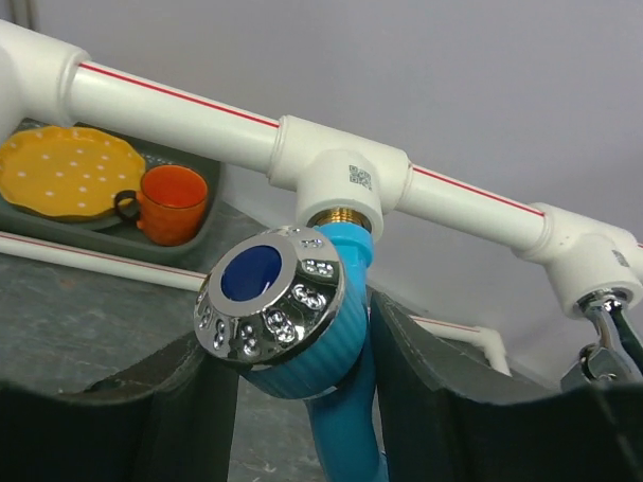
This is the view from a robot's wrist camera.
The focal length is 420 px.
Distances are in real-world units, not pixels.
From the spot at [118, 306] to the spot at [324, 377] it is 48.1cm.
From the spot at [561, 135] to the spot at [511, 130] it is 5.7cm.
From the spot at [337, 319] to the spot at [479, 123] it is 48.9cm.
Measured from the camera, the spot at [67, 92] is 15.4cm away.
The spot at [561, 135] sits 49.6cm from the camera.
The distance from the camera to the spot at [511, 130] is 51.2cm.
